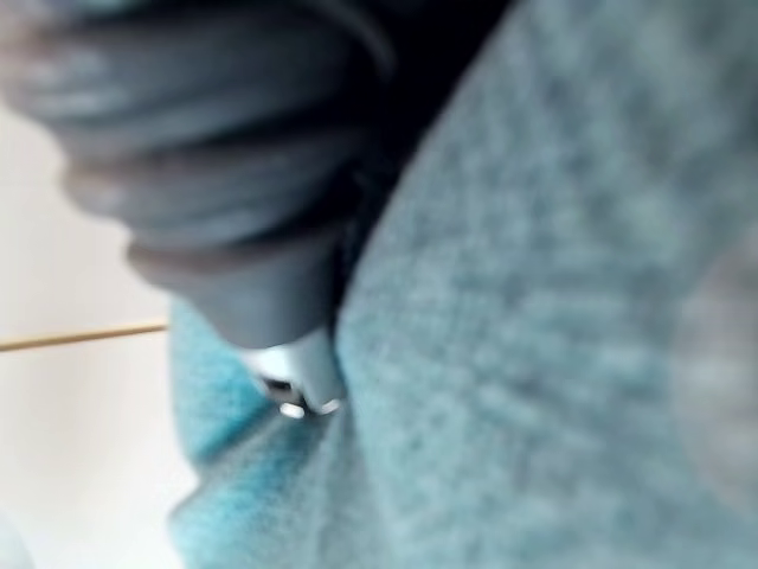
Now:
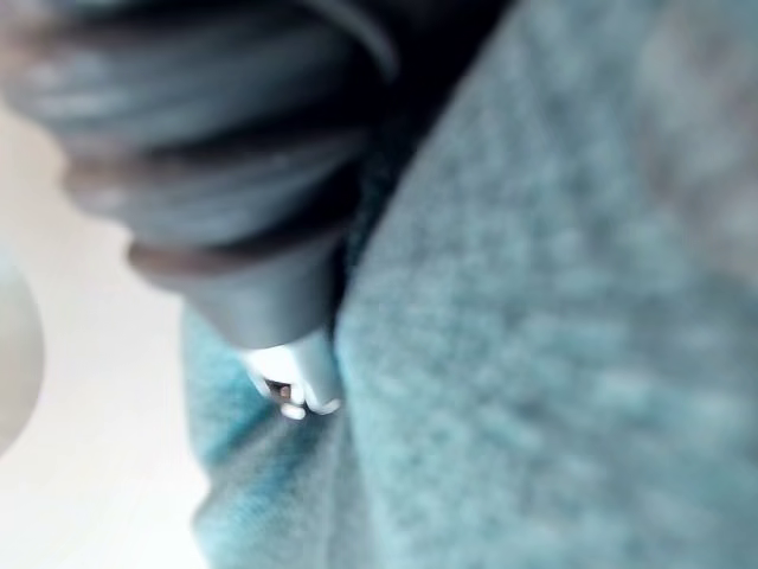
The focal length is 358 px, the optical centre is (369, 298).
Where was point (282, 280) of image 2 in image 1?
moved
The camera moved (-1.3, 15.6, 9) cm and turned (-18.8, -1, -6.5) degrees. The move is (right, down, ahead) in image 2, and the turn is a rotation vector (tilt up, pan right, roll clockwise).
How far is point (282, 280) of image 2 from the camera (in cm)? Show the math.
In image 1: it moved, so can't triangulate
Depth ≈ 5.6 cm
